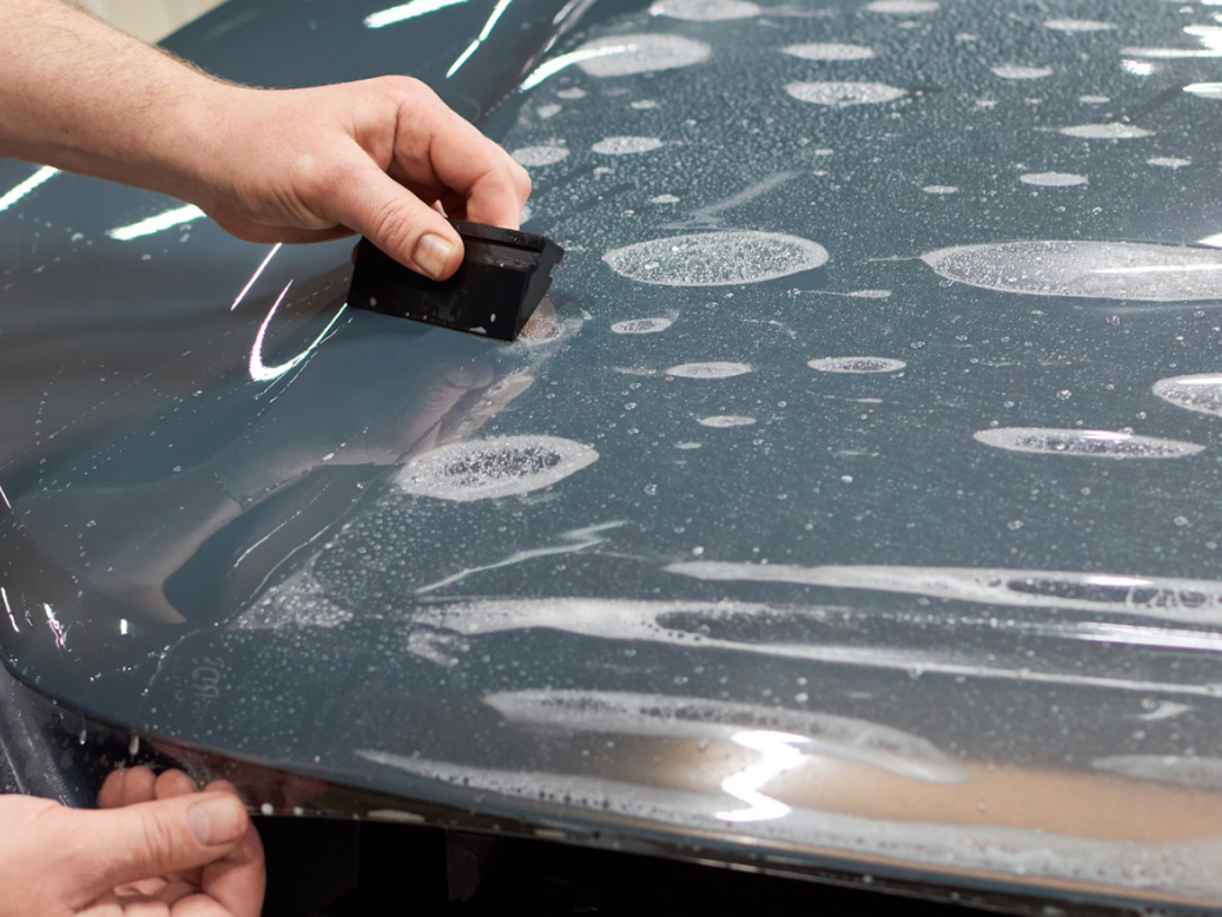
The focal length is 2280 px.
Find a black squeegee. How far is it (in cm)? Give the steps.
Pixel: (472, 288)
Opposite edges: (349, 292), (548, 275)
Span in pixels = sqrt((548 - 349)^2 + (292 - 275)^2) = 200 px
Physical span ≈ 8.5 cm
Distance from the camera = focal length * physical span / span in pixels = 2280 * 8.5 / 200 = 96.9 cm
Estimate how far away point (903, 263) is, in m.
0.959
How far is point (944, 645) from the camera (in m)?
0.770
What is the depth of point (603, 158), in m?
1.087
